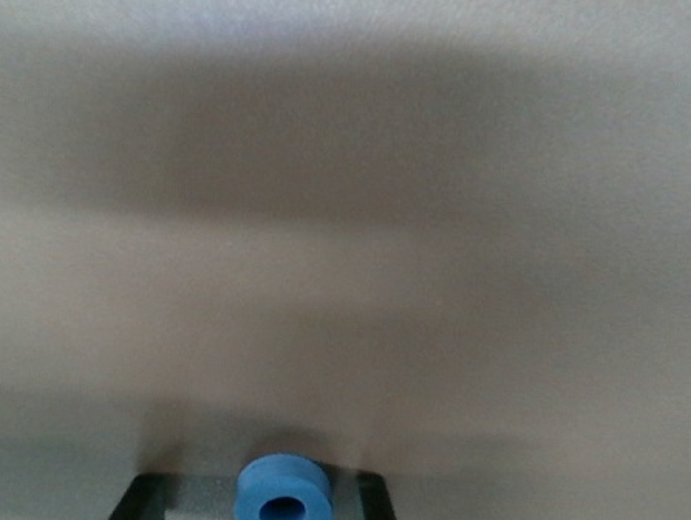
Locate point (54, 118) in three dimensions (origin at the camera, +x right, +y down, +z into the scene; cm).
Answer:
(-5.7, -2.8, 11.3)

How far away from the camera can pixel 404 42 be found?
113 millimetres

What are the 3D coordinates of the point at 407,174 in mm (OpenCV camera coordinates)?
(12, -17, 122)

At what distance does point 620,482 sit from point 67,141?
0.155m

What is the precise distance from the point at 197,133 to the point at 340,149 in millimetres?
28

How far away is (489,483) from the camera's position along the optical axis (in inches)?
6.10

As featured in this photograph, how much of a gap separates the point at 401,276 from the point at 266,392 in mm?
42

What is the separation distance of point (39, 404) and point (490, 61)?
0.412ft

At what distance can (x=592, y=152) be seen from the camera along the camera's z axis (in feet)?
0.405

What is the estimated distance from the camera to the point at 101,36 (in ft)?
0.354

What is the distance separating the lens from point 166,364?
0.135 m

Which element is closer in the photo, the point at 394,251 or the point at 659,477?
the point at 394,251

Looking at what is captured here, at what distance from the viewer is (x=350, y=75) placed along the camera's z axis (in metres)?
0.114

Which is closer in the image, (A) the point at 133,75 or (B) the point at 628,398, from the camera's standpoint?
(A) the point at 133,75

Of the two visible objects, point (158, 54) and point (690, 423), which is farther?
point (690, 423)

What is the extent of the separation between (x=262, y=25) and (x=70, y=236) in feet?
0.191

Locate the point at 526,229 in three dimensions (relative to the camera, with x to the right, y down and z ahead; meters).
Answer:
(0.037, -0.006, 0.129)

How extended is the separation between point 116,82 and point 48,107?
15 mm

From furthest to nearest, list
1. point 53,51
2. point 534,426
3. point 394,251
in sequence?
point 534,426, point 394,251, point 53,51

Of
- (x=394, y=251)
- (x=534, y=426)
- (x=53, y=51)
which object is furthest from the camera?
(x=534, y=426)

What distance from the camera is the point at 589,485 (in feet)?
0.515

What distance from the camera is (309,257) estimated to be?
0.419 feet

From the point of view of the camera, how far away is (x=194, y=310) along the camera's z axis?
13.0 centimetres
